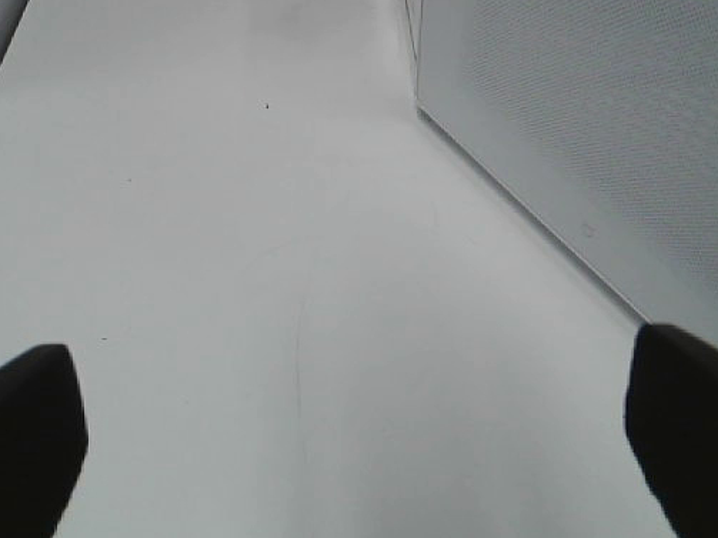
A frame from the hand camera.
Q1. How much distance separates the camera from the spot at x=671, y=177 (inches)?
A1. 13.7

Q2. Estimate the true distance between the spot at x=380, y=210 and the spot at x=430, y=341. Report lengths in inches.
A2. 4.4

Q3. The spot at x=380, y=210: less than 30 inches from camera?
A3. Yes.

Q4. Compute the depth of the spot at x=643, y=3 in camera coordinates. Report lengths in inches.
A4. 12.6

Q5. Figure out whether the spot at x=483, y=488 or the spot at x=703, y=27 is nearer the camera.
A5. spot at x=703, y=27

